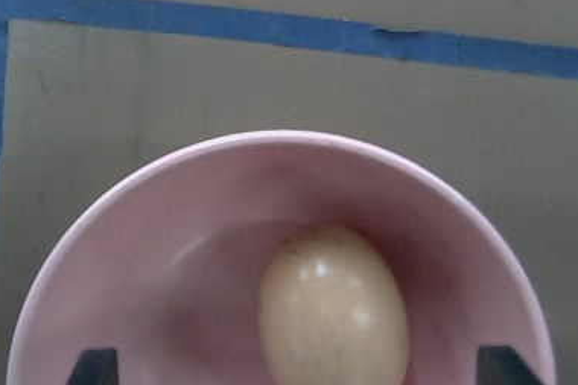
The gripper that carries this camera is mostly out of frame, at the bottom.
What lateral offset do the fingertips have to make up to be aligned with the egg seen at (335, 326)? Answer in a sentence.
The sideways correction needed to align the end effector with the egg seen at (335, 326) is 1.4 cm to the right.
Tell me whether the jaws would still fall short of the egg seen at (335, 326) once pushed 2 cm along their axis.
yes
